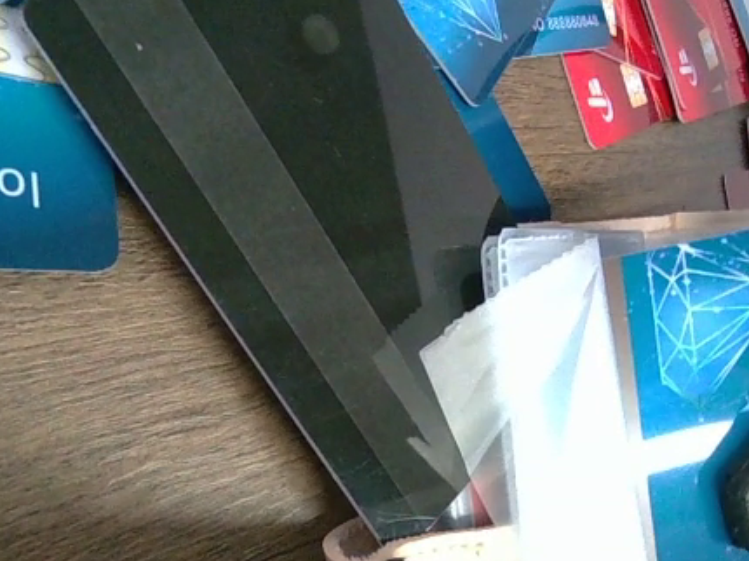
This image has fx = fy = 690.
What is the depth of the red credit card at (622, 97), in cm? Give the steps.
Real size ≈ 1.9 cm
Edge pixels: (609, 57), (634, 133)
Size in the image = √((634 − 609)² + (133 − 57)²) = 80 px
Depth = focal length × real size / size in the image = 690 × 1.9 / 80 = 16.4 cm
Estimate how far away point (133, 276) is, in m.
0.087
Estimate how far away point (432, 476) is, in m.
0.100
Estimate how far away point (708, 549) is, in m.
0.121
